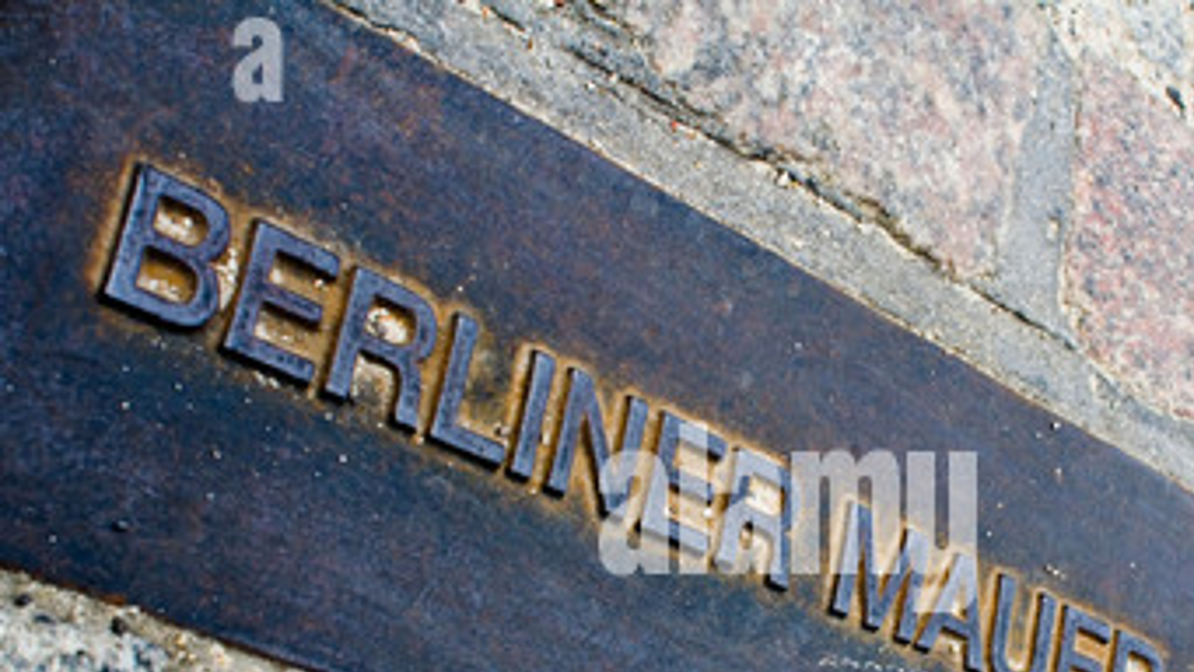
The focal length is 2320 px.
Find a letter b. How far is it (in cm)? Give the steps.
Position in the image: (169, 250)
Opposite edges: (162, 173), (169, 323)
Size in the image = √((169 - 162)² + (323 - 173)²) = 150 px
Real size ≈ 5.0 cm
Depth = focal length · real size / size in the image = 2320 · 5.0 / 150 = 77.3 cm
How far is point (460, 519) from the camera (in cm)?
82.1
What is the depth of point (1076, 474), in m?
0.993
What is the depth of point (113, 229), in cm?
76.7
